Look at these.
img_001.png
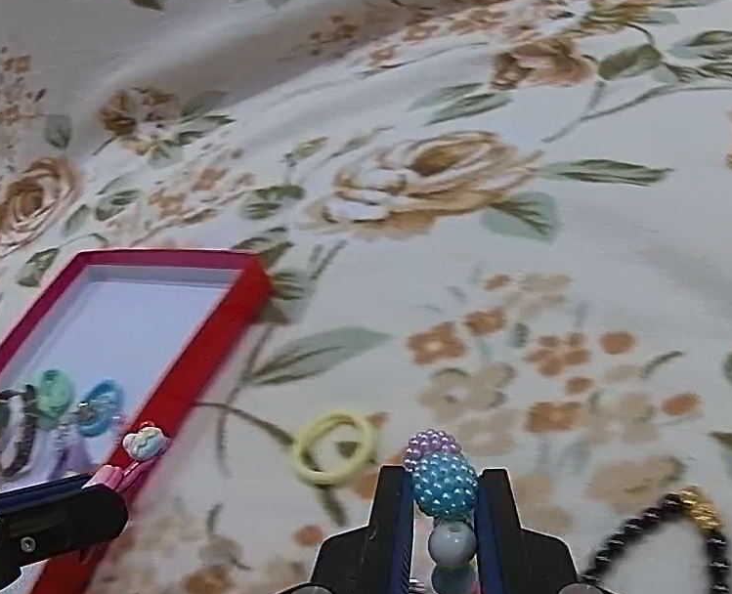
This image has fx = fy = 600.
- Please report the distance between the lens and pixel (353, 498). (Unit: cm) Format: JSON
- {"value_cm": 23.6}
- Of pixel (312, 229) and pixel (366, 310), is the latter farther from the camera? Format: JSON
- {"value": false}
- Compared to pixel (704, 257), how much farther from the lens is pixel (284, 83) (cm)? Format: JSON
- {"value_cm": 35.7}
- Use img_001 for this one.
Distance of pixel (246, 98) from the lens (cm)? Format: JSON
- {"value_cm": 61.8}
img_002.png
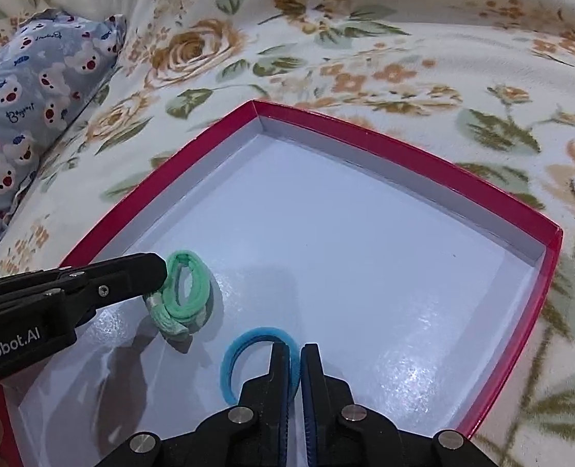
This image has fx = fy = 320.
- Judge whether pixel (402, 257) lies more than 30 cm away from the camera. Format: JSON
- {"value": false}
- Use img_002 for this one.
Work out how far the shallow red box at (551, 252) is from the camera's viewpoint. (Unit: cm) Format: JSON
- {"value_cm": 10.1}
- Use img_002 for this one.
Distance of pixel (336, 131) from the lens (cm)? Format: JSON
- {"value_cm": 18.4}
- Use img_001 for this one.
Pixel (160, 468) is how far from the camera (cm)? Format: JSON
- {"value_cm": 29.5}
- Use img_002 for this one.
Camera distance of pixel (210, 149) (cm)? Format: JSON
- {"value_cm": 21.5}
